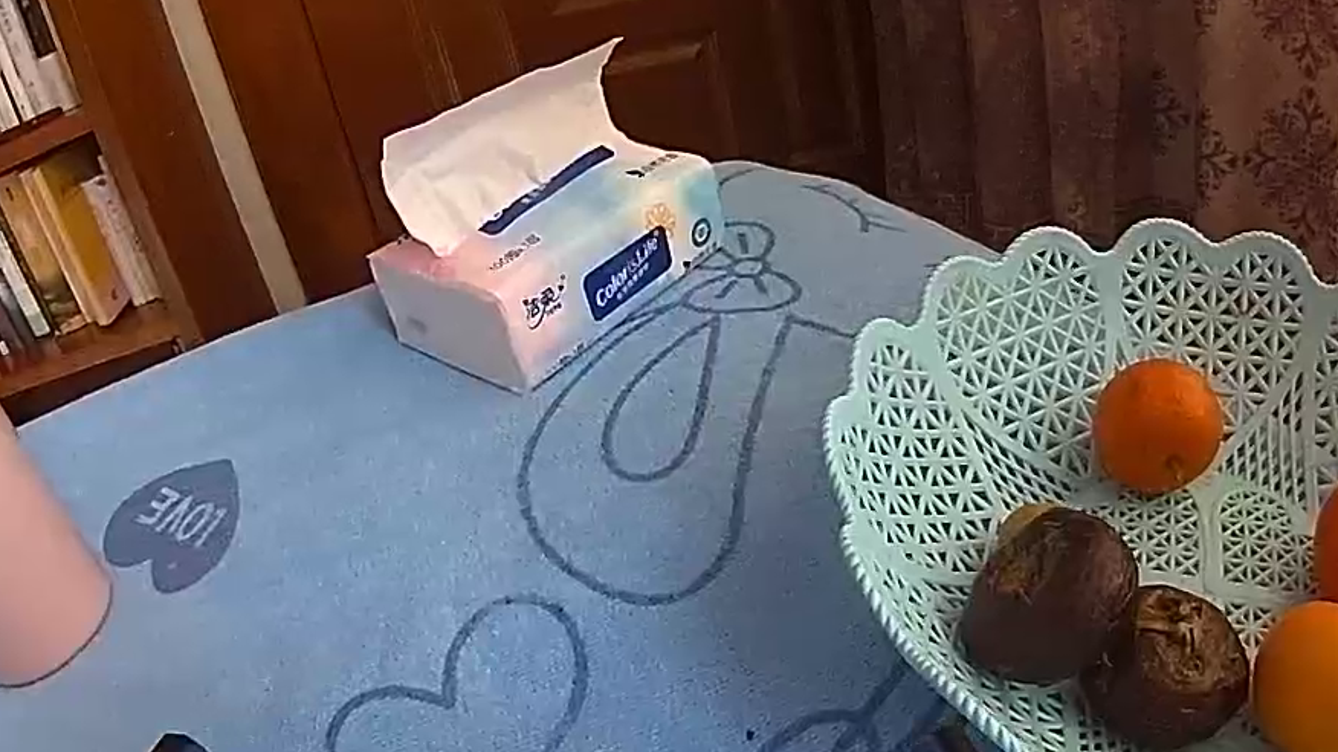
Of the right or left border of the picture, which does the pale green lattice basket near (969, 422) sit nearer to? right
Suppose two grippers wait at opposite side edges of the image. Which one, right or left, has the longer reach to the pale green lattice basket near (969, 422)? left
